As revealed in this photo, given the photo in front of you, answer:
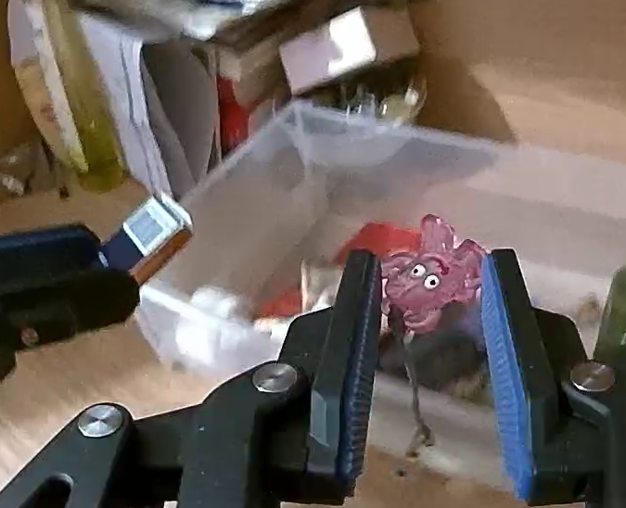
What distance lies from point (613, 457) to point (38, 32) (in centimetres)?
41.4

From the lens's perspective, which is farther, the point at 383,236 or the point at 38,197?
the point at 38,197

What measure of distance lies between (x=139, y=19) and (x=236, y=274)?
18.4cm

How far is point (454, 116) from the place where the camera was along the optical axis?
41.4 centimetres

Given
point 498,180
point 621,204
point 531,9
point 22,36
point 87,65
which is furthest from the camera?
point 22,36

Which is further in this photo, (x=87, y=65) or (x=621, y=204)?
(x=87, y=65)

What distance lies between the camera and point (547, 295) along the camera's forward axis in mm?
304

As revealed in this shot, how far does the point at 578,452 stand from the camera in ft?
0.223

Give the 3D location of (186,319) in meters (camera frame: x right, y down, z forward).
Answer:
(-0.057, 0.031, 0.253)

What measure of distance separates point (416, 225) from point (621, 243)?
12.8 cm

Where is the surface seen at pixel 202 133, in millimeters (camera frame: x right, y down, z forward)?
(-80, -83, 400)

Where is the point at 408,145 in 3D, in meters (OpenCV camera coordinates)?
(0.054, -0.062, 0.317)

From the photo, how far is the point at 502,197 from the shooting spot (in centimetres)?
30.7

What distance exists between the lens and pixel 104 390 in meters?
0.305

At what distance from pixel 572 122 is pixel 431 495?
10.56 inches

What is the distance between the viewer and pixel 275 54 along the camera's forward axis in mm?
386

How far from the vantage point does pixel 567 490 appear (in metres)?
0.067

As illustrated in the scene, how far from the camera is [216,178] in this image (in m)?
0.301

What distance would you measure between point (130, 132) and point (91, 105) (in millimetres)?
45

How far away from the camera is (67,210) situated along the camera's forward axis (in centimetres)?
43.4

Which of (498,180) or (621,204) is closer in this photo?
(621,204)

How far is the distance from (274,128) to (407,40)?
126 millimetres

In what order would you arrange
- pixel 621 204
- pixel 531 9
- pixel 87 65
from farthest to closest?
pixel 87 65, pixel 531 9, pixel 621 204
